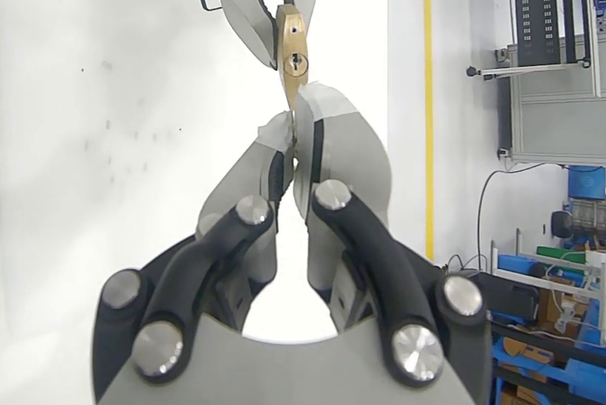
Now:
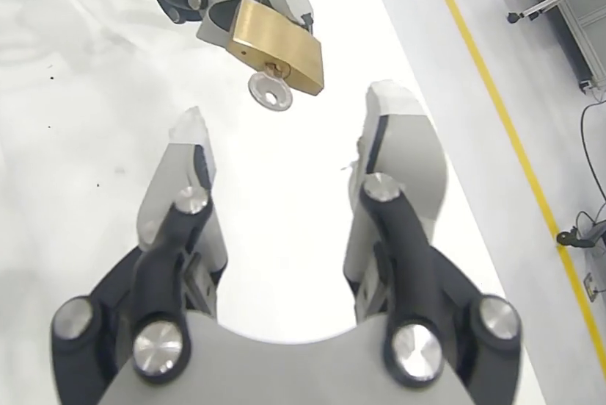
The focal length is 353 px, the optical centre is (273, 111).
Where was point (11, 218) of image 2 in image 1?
out of view
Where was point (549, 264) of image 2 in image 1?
hidden
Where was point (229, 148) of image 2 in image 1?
[214, 84]
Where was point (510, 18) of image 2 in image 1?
[469, 71]
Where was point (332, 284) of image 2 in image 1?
hidden
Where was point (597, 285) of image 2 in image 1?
hidden
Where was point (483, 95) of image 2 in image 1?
[419, 128]
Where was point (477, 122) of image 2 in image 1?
[406, 149]
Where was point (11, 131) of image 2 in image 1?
out of view
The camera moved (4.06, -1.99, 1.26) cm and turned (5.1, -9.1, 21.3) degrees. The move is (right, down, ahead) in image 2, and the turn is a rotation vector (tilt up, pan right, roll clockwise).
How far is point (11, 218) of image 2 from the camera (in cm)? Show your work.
Same point in image 1: out of view, so can't triangulate
Depth ~ 25.7 cm
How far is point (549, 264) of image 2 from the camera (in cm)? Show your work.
Same point in image 1: hidden, so can't triangulate
Depth ~ 163.5 cm
